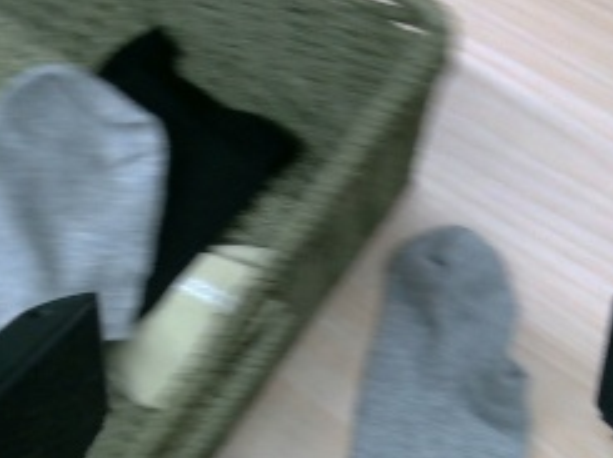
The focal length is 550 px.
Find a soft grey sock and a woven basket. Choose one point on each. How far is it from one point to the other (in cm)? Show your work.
Soft grey sock: pixel (441, 426), depth ~ 24.5 cm
Woven basket: pixel (316, 51), depth ~ 20.3 cm
Difference in the image plane ~ 16.2 cm
Depth difference = 24.5 - 20.3 = 4.2 cm
Total distance = sqrt(difference in the image plane**2 + depth difference**2) = sqrt(16.2**2 + 4.2**2) = 16.7 cm
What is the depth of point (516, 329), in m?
0.246
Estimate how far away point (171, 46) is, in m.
0.274
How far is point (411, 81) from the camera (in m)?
0.141
